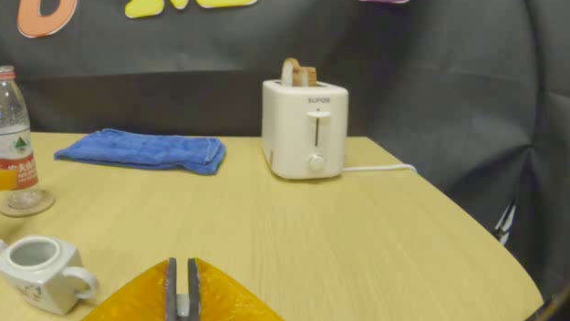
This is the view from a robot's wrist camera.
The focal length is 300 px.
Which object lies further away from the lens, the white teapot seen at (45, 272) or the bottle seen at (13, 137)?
the bottle
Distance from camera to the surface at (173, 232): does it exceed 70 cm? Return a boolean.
false
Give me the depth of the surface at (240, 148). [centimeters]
around 63.9 cm
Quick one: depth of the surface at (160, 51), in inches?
around 24.5 in
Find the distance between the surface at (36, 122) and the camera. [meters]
around 0.671 m
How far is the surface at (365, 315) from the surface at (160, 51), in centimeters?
around 71.9 cm
